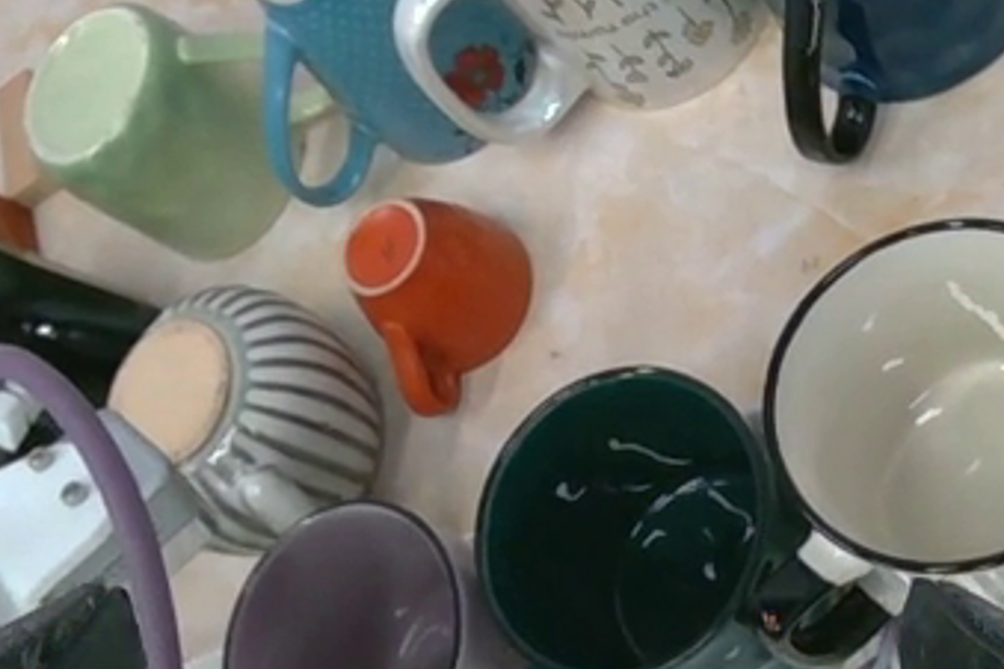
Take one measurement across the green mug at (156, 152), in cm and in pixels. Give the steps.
True span: about 8.4 cm
Endpoints: (139, 228), (184, 32)
Span in the image = sqrt((184 - 139)^2 + (228 - 32)^2) = 201 px
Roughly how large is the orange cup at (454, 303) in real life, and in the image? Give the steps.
True span: about 6.9 cm
Endpoints: (403, 200), (485, 365)
Span in the image = sqrt((485 - 403)^2 + (365 - 200)^2) = 184 px
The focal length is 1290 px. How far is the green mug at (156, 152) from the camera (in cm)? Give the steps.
Distance from the camera = focal length * true span / span in the image = 1290 * 8.4 / 201 = 53.9 cm
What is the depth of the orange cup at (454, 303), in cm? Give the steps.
Distance from the camera = focal length * true span / span in the image = 1290 * 6.9 / 184 = 48.4 cm
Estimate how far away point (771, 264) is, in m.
0.450
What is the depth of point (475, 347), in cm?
48.8
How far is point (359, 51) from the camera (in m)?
0.472
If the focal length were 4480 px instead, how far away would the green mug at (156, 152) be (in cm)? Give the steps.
Distance from the camera = focal length * true span / span in the image = 4480 * 8.4 / 201 = 187.2 cm
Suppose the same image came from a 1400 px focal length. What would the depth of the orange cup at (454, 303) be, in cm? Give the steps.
Distance from the camera = focal length * true span / span in the image = 1400 * 6.9 / 184 = 52.5 cm
